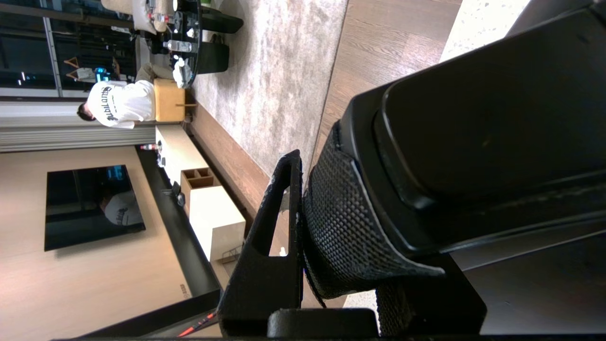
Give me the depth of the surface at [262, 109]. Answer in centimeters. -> 241.3 cm.
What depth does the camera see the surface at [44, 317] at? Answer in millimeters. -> 2176 mm.
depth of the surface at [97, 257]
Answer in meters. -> 2.655 m.
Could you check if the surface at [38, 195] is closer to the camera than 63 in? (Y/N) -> N.
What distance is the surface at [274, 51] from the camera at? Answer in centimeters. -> 217.4 cm.
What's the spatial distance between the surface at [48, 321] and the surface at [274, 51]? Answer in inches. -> 98.1 in.
